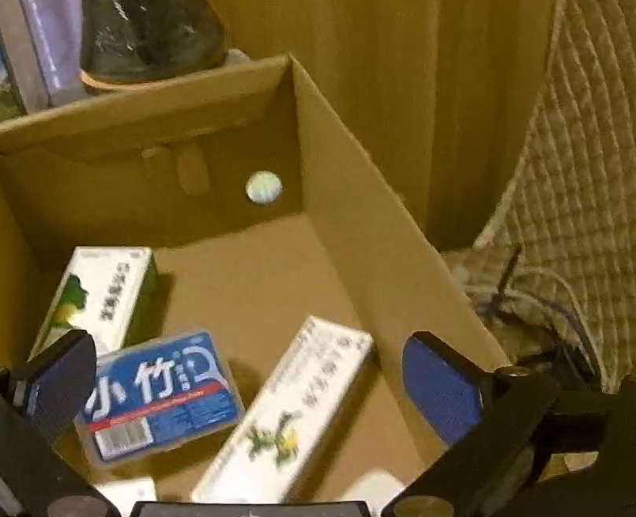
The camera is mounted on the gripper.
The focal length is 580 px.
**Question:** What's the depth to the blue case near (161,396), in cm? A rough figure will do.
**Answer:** Maybe 28 centimetres.

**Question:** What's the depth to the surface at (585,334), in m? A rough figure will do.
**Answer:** It's 0.70 metres away.

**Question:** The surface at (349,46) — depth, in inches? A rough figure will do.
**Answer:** It's 28 inches away.

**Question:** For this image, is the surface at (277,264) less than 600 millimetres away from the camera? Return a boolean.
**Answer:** True

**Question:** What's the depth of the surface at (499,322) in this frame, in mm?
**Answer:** Approximately 743 millimetres.

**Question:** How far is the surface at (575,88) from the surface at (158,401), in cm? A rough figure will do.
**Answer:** It comes to 63 centimetres.

